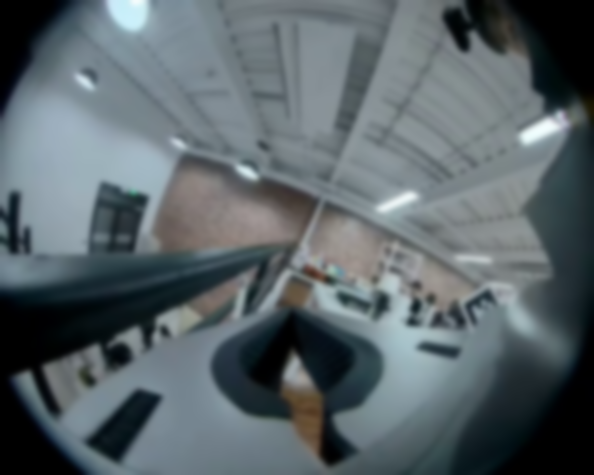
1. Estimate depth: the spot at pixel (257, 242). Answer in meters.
3.86 meters from the camera.
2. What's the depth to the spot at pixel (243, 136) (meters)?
It's roughly 3.21 meters from the lens.
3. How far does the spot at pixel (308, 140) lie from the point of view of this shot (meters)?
Approximately 2.14 meters.
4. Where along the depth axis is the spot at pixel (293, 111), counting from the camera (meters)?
It's about 1.61 meters away.
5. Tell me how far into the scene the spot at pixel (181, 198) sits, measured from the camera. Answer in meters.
Roughly 3.99 meters from the viewpoint.
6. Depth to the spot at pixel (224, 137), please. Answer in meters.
I'd say 3.51 meters.
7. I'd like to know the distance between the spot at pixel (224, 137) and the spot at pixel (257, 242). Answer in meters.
~3.38 meters
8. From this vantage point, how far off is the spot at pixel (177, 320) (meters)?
Depth: 3.25 meters.
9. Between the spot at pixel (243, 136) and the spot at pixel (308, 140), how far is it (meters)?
They're about 2.20 meters apart.
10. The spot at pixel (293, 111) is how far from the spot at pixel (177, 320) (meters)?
My estimate is 6.06 meters.
